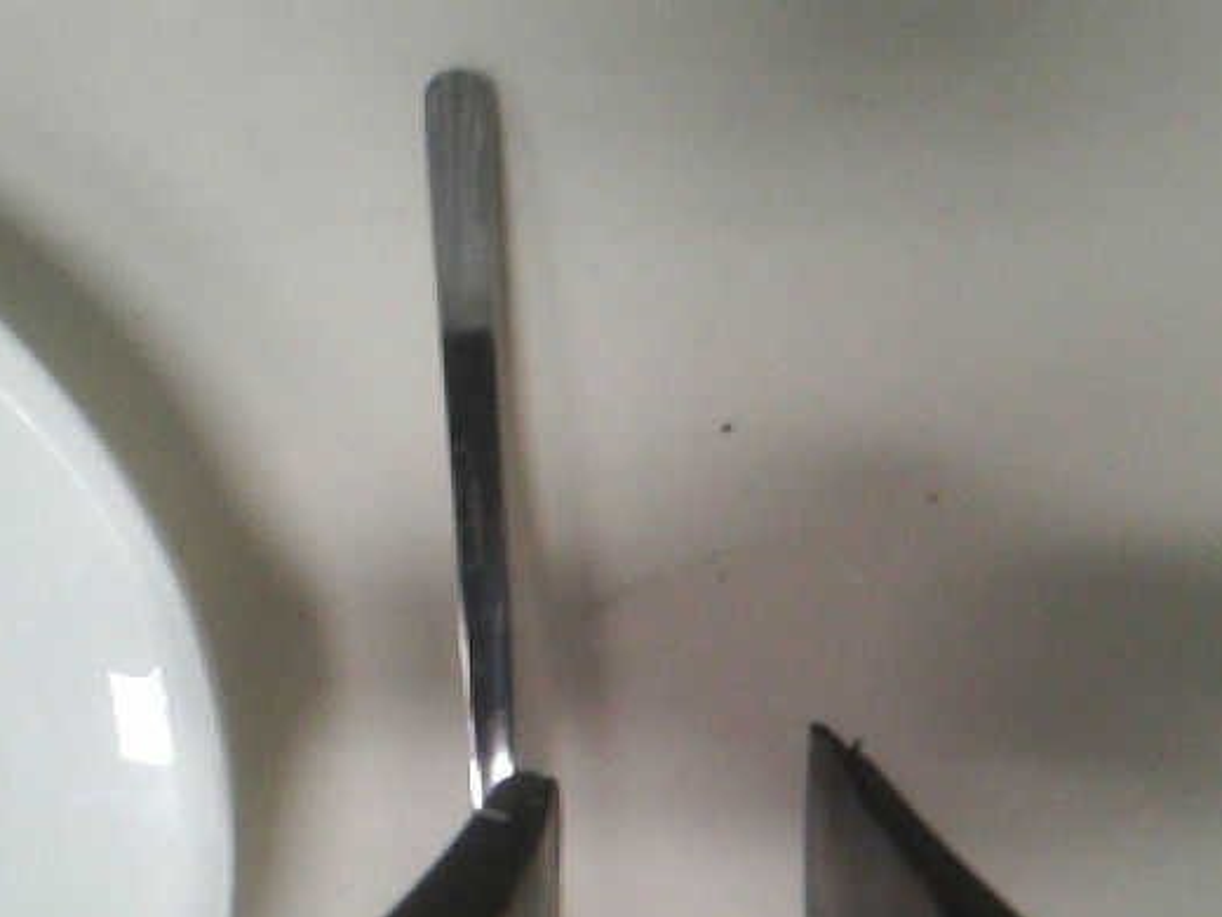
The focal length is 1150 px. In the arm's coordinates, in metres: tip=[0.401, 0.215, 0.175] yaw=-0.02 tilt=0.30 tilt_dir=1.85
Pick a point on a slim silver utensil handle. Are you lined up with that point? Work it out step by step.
Slim silver utensil handle: pixel (464, 139)
Where the gripper would land: (726, 728)
Gap right in the picture ≈ -0.034 m
Gap up in the picture ≈ 0.082 m
Picture right, in the arm's axes = (cos(yaw), sin(yaw)) = (cos(-0.02), sin(-0.02)) = (1.000, -0.020)
Picture up, in the arm's axes = (-sin(yaw), cos(yaw)) = (0.020, 1.000)
Move = gap right × picture right + gap up × picture up = -0.034 × (1.000, -0.020) + 0.082 × (0.020, 1.000) = (-0.032, 0.083) m
New position = tip + move = (0.401, 0.215) + (-0.032, 0.083) = (0.369, 0.298) m
Distance to move = √((-0.032)² + 0.083²) = 0.089 m
Lined up (within 0.02 m)? 0.089 ≥ 0.02, so no
